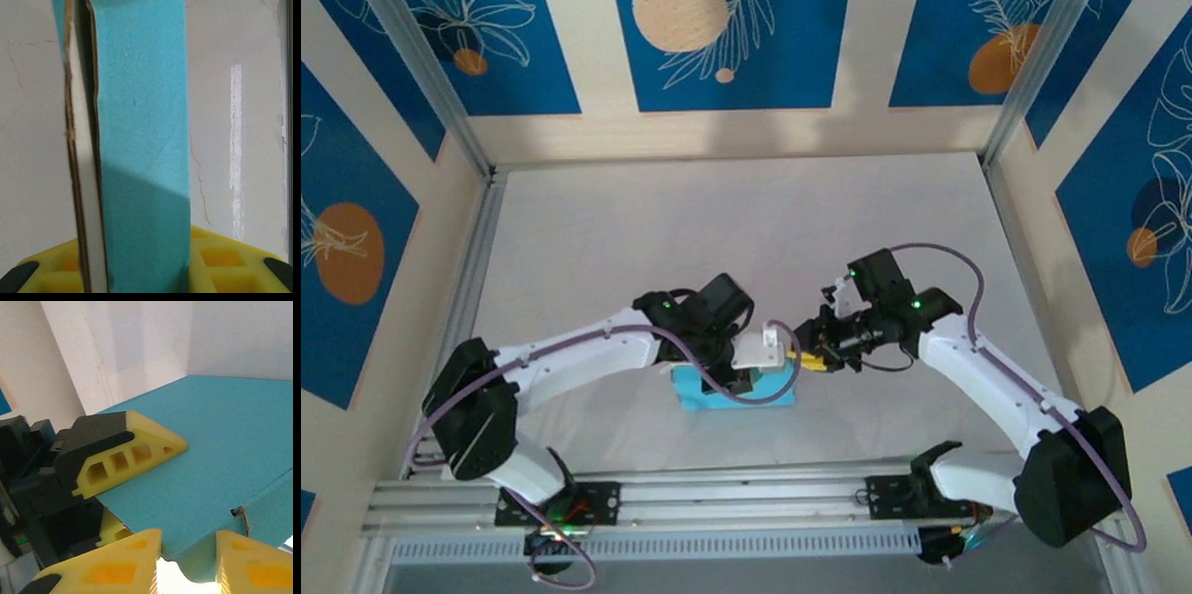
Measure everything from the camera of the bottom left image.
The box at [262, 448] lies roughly 6.2 cm from the fingertips.
